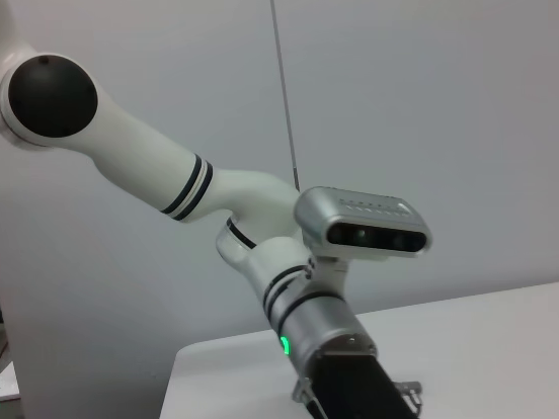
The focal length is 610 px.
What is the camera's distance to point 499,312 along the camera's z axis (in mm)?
815

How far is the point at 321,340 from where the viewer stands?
1.459 feet

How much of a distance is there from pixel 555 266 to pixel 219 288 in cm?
49.2

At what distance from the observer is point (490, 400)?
0.596m

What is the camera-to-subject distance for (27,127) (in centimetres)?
46.4

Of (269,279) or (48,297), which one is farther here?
(48,297)

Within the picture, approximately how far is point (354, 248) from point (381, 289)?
17.32 inches

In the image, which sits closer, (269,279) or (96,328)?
(269,279)

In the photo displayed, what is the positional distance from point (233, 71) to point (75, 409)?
1.668 ft

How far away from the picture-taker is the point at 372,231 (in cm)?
45.8

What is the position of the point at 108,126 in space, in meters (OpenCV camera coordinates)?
(-0.134, -0.066, 0.486)

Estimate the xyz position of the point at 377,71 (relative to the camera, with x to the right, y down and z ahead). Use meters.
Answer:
(0.133, -0.188, 0.830)

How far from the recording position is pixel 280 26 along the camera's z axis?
2.640 ft

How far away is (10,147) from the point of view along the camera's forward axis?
0.793 m

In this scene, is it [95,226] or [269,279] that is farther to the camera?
[95,226]

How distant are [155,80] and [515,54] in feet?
1.615

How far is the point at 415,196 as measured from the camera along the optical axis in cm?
86.4

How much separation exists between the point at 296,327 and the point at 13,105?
26.7 centimetres

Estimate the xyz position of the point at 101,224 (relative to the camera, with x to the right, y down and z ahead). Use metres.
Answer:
(-0.235, 0.019, 0.821)

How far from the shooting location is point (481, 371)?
65.5cm

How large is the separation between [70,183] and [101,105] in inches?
13.93
